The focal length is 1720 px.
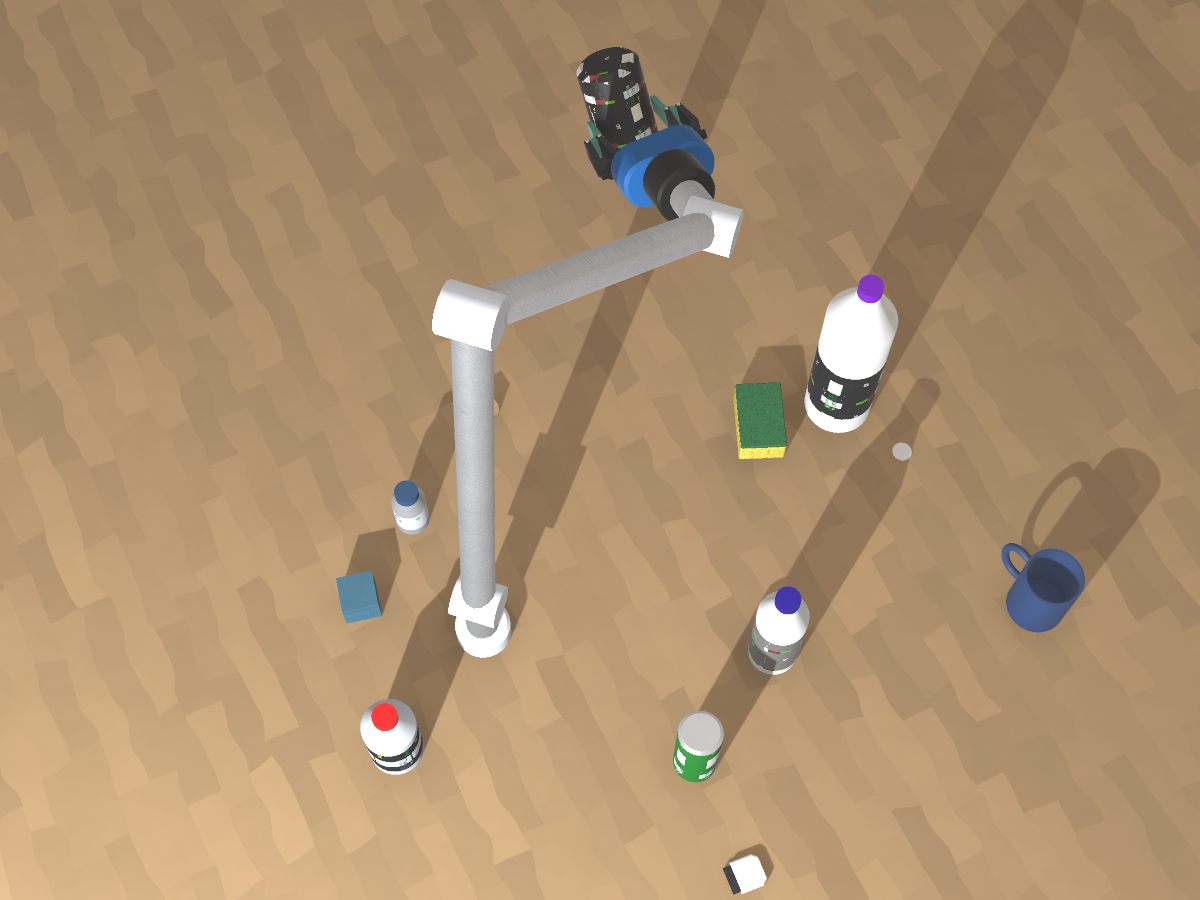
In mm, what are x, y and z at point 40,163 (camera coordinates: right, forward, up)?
(-798, 2460, 409)

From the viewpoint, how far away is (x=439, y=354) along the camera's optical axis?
233.5 cm

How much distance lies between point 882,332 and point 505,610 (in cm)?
57.5

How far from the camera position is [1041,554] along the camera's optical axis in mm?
2118

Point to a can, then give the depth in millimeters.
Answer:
(698, 746), 1973 millimeters

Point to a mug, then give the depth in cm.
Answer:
(1042, 587), 219.4 cm

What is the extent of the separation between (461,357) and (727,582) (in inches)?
27.83

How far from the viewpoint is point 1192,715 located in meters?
2.129

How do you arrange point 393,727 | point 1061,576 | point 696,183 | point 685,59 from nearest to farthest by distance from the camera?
point 696,183 → point 393,727 → point 1061,576 → point 685,59

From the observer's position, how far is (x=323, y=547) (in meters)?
2.217

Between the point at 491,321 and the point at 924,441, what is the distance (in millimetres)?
907

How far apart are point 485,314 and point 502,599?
583 millimetres

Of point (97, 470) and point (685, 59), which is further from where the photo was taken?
point (685, 59)

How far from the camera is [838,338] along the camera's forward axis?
6.826 ft

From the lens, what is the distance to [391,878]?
2041mm

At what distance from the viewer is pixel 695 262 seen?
2.397 m

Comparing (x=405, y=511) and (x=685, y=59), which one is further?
(x=685, y=59)

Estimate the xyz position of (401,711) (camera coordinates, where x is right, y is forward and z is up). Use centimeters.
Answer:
(-23.1, 200.6, -30.4)

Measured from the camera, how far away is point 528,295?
1.605 m
